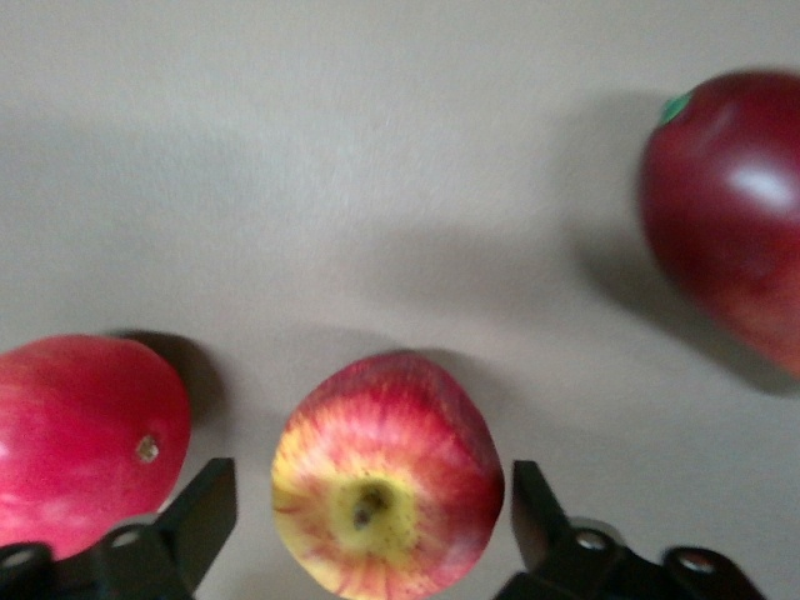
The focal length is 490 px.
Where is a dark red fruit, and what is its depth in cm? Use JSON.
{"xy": [738, 213], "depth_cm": 11.9}
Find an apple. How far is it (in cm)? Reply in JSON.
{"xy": [389, 489], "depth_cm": 13.0}
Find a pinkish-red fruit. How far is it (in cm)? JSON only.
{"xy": [81, 438], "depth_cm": 14.3}
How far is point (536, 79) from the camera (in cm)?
16.4
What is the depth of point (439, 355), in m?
0.18
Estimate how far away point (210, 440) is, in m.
0.20
